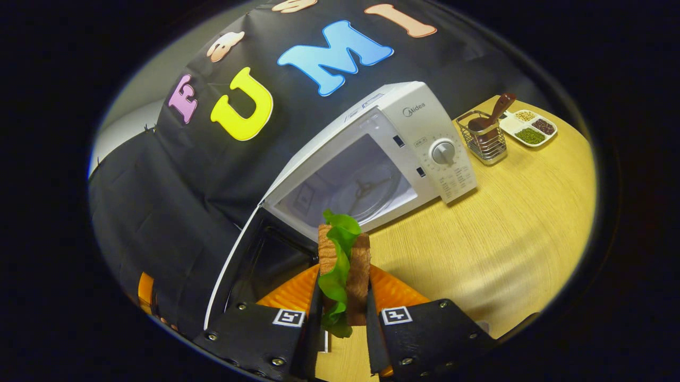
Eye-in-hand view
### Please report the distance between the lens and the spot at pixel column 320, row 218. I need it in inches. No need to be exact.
16

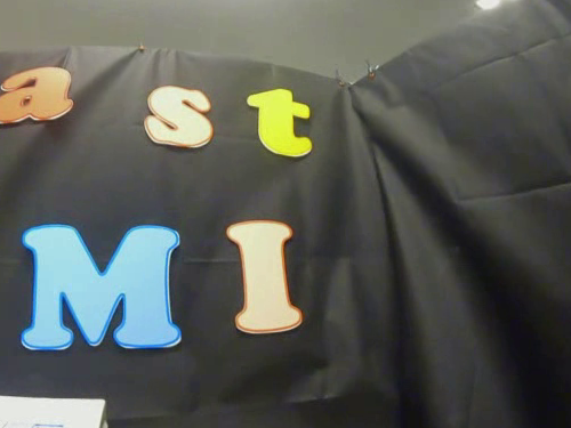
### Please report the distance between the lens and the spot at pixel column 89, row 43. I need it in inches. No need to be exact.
40

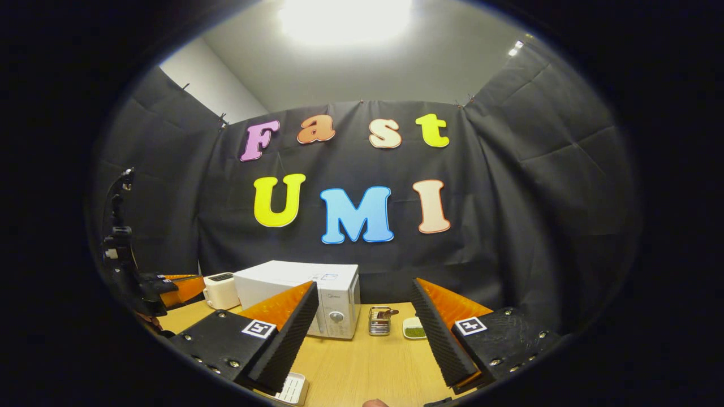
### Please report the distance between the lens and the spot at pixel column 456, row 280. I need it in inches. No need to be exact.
31

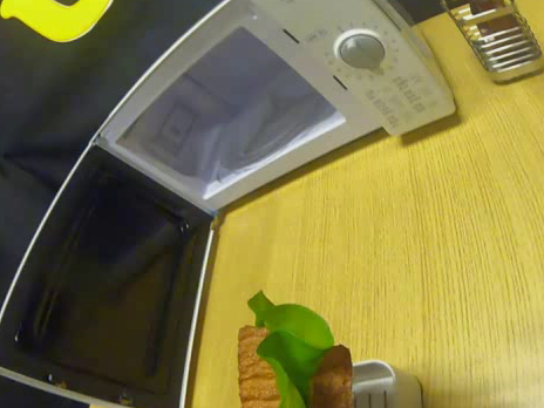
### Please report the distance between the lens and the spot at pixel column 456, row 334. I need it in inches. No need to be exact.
9

